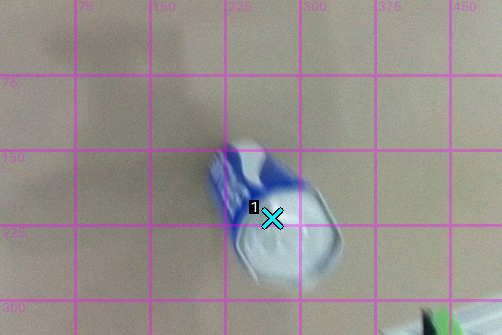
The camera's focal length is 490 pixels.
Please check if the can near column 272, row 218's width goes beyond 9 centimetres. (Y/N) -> N.
